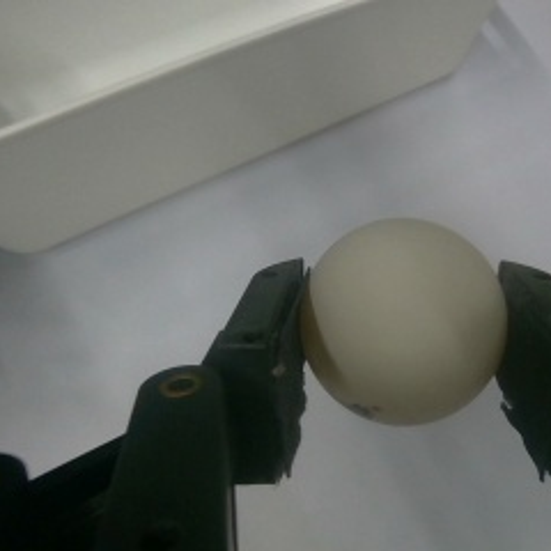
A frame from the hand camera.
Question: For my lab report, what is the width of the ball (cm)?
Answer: 3.5

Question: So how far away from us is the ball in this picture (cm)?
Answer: 8.6

